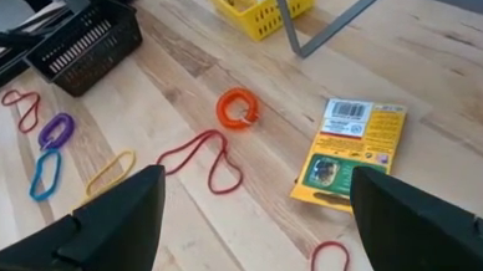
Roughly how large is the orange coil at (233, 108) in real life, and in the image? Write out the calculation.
True span: about 4.7 cm
Endpoints: (215, 108), (257, 108)
Apparent span = 257 - 215 = 42 px
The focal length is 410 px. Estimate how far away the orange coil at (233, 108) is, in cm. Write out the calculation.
Depth = focal length * true span / apparent span = 410 * 4.7 / 42 = 45.9 cm
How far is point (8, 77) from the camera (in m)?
0.671
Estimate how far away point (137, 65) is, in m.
0.569
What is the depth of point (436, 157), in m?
0.330
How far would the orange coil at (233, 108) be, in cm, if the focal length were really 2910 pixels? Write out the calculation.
Depth = focal length * true span / apparent span = 2910 * 4.7 / 42 = 325.6 cm
